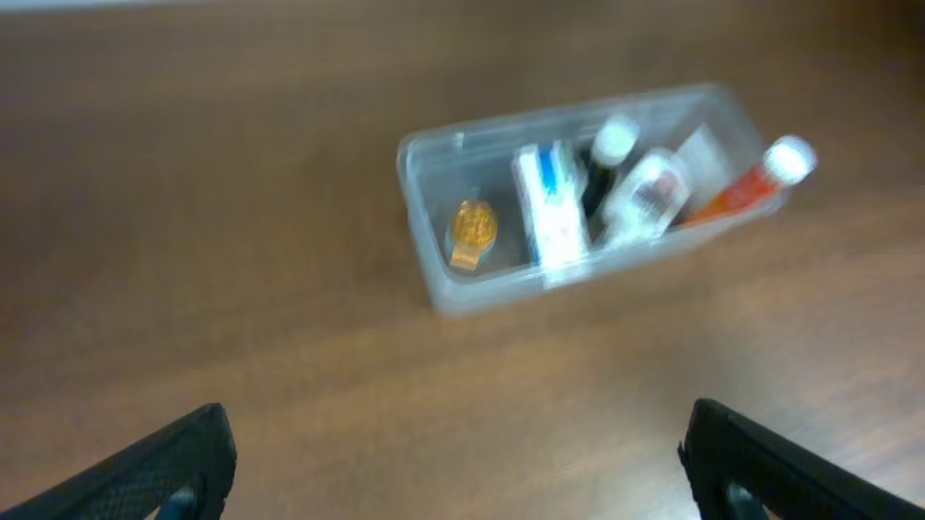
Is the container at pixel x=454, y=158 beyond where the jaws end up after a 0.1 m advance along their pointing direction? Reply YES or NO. YES
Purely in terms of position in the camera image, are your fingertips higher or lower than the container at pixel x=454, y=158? lower
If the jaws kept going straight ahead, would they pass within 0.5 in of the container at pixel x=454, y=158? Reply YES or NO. NO
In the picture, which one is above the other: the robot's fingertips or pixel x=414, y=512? the robot's fingertips
